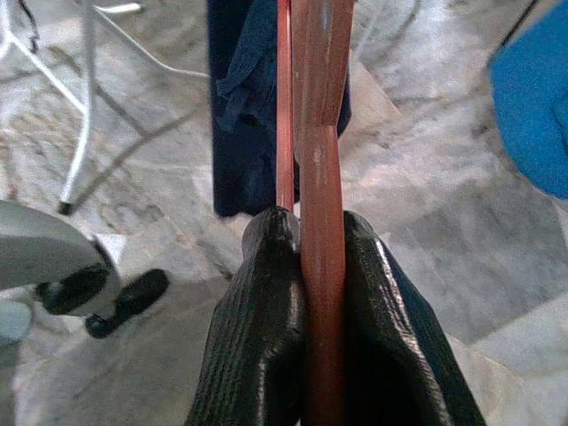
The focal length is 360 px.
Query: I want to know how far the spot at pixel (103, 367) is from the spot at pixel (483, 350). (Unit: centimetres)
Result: It's about 78.7 centimetres.
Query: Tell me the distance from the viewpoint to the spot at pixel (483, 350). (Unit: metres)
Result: Looks like 0.757 metres.
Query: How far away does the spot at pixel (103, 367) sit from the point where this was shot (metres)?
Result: 0.728 metres.
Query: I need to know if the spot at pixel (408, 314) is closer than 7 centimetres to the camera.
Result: Yes
